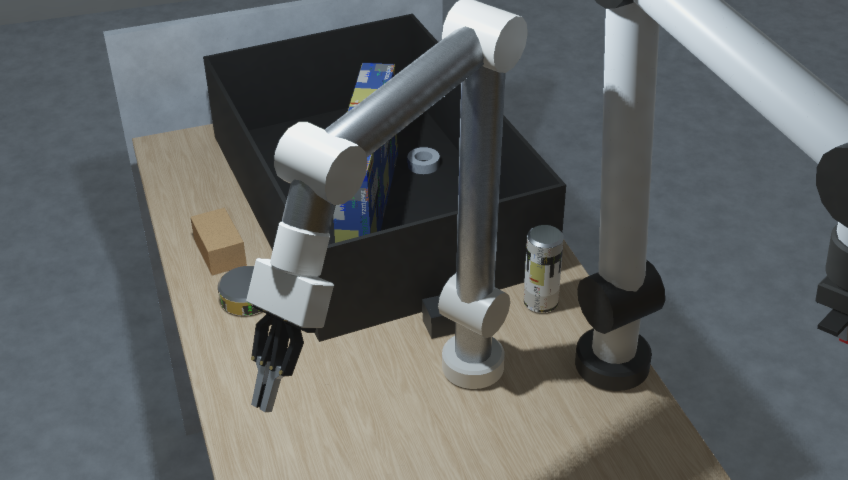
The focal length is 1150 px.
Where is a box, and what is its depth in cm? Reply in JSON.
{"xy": [218, 241], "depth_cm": 180.7}
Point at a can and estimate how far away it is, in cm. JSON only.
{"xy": [543, 268], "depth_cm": 168.2}
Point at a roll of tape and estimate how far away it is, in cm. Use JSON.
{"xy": [423, 165], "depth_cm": 201.5}
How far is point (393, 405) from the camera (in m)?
1.595
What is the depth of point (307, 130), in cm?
121.3
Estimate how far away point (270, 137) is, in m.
2.125
